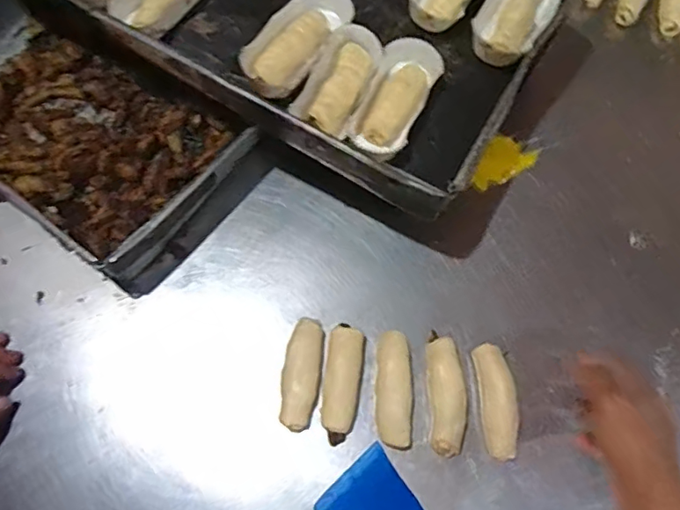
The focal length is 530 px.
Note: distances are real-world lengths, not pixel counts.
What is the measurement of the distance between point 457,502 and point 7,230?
0.544 metres

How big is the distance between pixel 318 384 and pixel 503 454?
0.595ft

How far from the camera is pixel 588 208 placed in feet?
1.955

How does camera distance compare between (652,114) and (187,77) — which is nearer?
(187,77)

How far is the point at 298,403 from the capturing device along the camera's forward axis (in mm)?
492

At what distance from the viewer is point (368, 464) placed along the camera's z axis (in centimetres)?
49.1

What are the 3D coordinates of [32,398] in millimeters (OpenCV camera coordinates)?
(-300, 141, 518)

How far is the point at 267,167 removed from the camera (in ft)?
2.003

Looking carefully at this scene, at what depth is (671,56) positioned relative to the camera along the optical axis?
0.680 metres

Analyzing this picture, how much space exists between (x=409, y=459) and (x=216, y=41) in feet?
1.548

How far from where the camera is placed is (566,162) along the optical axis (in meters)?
0.619

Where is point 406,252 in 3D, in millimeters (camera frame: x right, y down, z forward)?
(73, -2, 579)

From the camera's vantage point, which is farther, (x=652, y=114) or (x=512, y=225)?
(x=652, y=114)

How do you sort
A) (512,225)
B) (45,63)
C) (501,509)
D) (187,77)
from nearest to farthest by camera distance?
(501,509) → (187,77) → (512,225) → (45,63)

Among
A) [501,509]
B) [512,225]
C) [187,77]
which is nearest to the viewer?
[501,509]

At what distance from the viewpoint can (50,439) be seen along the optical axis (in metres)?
0.505

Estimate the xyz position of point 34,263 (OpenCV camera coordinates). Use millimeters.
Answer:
(-330, 9, 572)

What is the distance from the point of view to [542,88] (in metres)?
0.654

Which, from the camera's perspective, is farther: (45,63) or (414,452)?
(45,63)

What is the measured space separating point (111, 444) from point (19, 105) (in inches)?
16.39

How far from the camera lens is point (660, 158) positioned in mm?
630

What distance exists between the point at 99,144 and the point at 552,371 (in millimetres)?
534

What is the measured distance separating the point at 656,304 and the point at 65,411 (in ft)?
1.985
